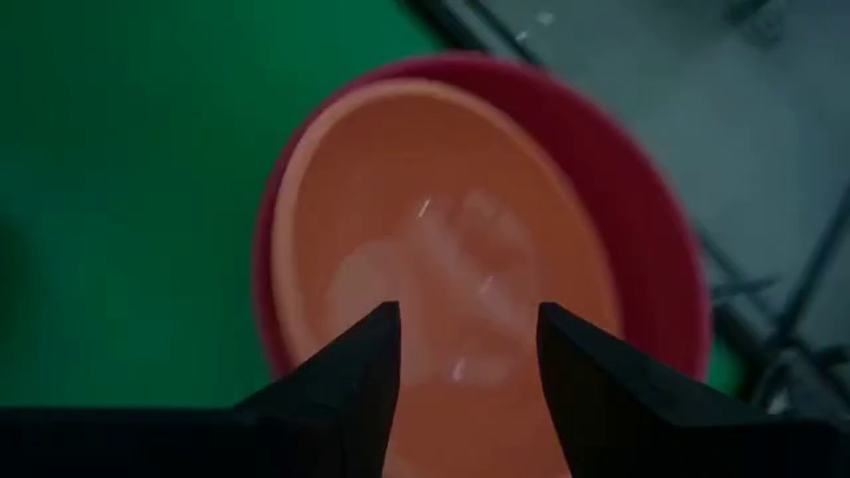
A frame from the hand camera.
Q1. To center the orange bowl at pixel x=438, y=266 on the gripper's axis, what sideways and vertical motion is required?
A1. Left 0.003 metres, then down 0.055 metres

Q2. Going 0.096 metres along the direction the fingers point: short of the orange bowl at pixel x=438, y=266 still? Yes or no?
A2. Yes

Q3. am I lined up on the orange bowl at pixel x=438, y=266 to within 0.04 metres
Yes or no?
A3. No

